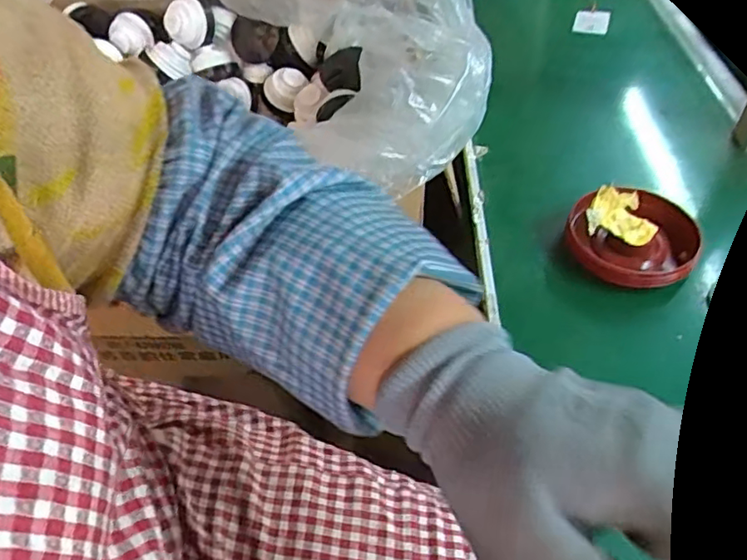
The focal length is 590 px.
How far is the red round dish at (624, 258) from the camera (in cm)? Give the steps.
Endpoints: (563, 236), (701, 236)
Physical size ≈ 13.9 cm
Apparent size = 701 - 563 = 138 px
Distance = focal length * physical size / apparent size = 590 * 13.9 / 138 = 59.4 cm
